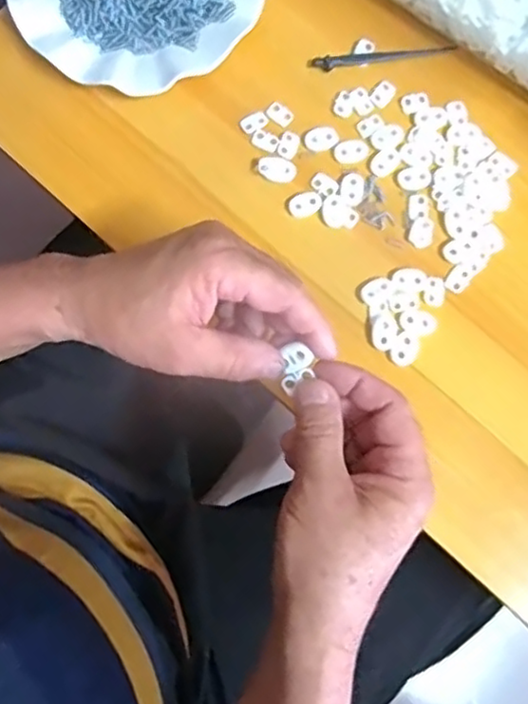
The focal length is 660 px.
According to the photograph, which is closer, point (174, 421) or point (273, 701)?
point (273, 701)

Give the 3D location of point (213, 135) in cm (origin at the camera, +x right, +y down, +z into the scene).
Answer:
(-3.7, -15.3, 45.8)

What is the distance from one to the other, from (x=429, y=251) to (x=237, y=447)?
0.653ft

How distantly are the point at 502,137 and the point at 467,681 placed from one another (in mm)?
797

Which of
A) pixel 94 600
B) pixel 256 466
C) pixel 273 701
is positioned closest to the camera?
pixel 273 701

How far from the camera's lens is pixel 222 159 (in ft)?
1.50

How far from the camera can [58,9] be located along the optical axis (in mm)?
450

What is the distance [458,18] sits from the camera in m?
0.44

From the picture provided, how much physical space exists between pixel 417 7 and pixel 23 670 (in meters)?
0.47

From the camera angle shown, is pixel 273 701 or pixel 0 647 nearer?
pixel 0 647

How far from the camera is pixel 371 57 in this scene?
473 millimetres

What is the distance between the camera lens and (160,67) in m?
0.45

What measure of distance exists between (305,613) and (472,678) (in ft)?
2.57

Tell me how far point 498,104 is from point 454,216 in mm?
92

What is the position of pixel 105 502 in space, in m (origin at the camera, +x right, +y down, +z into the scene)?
(-0.117, 0.109, 0.486)

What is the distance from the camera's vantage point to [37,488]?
0.46m

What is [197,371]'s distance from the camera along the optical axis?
33.4 cm

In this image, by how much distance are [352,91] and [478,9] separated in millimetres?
92

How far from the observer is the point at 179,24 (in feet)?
1.48

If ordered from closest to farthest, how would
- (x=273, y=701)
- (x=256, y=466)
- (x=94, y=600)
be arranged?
(x=273, y=701), (x=94, y=600), (x=256, y=466)

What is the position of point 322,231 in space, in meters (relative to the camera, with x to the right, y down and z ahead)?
(0.038, -0.083, 0.455)

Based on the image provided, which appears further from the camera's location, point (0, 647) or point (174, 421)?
point (174, 421)

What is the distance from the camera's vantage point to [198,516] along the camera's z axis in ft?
1.66
